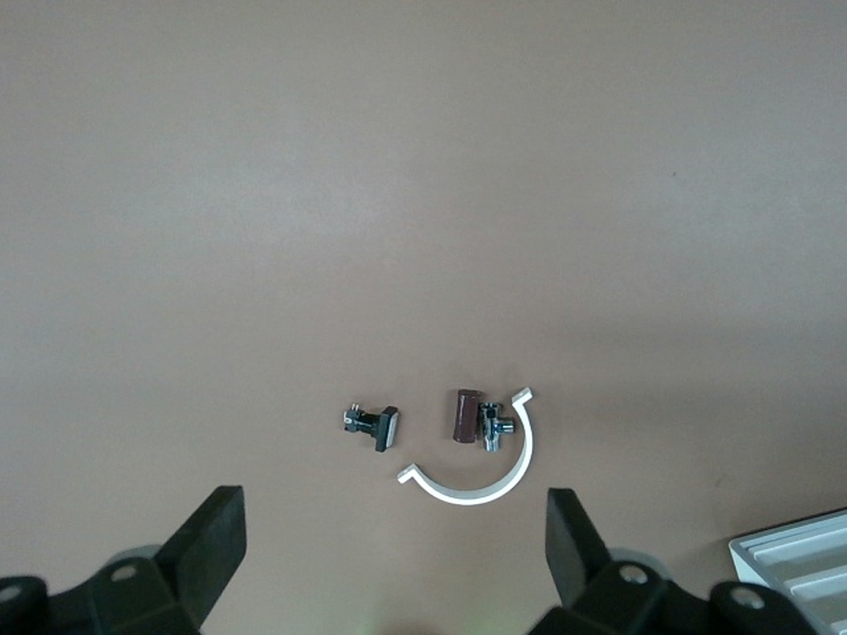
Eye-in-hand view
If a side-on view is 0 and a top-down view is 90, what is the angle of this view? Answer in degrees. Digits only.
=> 82
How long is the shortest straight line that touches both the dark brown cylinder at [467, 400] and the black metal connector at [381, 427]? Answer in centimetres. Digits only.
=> 7.0
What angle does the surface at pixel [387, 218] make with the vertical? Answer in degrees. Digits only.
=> 90
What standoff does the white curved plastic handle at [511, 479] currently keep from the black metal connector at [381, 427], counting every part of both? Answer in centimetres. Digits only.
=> 3.7
